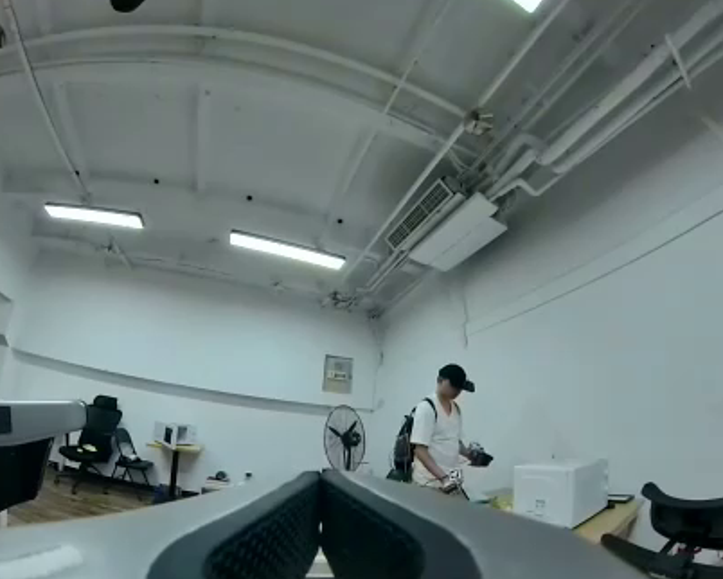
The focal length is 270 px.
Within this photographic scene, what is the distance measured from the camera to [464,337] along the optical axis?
2843mm

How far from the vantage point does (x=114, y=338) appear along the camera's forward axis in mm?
2745

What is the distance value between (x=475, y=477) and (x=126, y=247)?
5.143 metres

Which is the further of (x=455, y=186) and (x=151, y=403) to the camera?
(x=151, y=403)

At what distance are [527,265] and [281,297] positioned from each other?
3.260 metres

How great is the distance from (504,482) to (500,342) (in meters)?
1.239

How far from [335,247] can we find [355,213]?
0.597 m

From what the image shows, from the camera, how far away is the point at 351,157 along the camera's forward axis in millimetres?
2578

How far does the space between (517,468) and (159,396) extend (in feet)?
12.687

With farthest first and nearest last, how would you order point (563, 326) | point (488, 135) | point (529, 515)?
point (488, 135), point (563, 326), point (529, 515)

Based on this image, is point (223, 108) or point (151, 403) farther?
point (151, 403)

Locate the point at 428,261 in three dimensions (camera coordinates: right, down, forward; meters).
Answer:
(0.725, -0.306, 2.947)

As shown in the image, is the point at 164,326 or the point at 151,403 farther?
the point at 164,326

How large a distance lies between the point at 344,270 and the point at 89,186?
3.499 m

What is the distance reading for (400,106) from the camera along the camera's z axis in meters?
2.164

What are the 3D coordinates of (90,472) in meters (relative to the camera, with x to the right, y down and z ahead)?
(-3.309, 2.148, 1.844)

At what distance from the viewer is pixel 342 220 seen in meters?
3.255

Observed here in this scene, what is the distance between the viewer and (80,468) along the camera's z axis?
1.655 metres

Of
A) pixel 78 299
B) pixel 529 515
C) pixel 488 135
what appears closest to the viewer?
pixel 529 515

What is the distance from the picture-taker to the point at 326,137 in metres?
2.385

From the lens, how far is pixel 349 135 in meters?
2.383

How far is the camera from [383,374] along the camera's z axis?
412.3cm

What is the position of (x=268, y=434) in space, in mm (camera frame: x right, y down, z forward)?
(-1249, 1983, 3225)
